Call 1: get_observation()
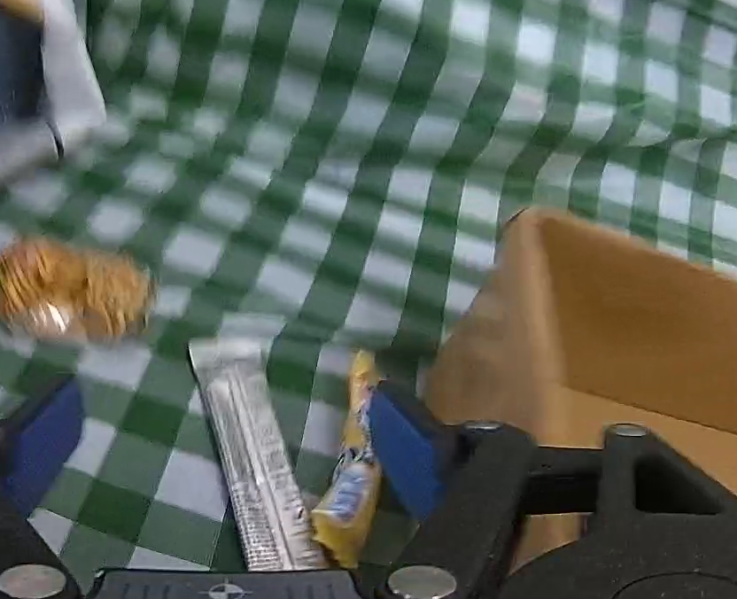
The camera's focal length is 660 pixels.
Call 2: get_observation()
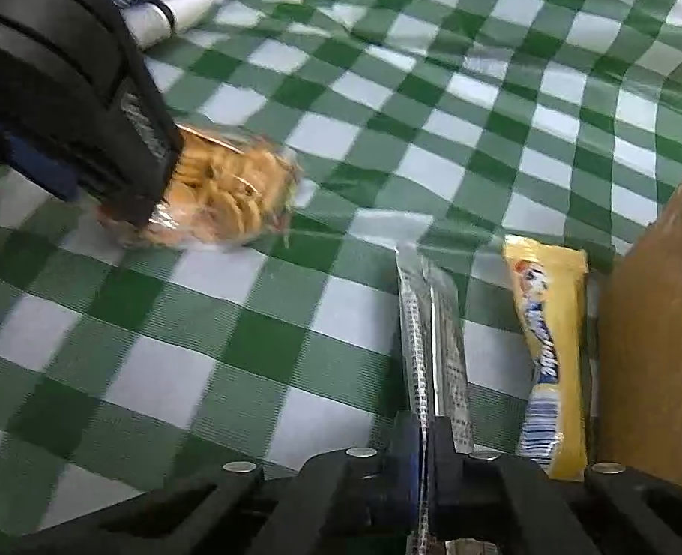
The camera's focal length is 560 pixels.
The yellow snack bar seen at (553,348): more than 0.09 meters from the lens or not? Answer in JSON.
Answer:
{"result": true}
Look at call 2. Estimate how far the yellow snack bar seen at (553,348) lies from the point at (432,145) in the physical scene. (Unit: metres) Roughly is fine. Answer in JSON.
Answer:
{"result_m": 0.16}
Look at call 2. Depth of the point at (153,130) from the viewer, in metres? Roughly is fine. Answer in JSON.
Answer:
{"result_m": 0.13}
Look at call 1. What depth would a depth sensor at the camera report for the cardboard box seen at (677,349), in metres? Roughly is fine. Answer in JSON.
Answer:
{"result_m": 0.38}
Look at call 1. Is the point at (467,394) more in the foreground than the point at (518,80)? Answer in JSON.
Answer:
{"result": true}
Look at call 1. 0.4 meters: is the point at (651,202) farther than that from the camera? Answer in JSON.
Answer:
{"result": true}
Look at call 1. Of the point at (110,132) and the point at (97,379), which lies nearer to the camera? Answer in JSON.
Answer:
{"result": "point at (97,379)"}
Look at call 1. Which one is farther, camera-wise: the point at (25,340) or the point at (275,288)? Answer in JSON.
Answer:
{"result": "point at (275,288)"}
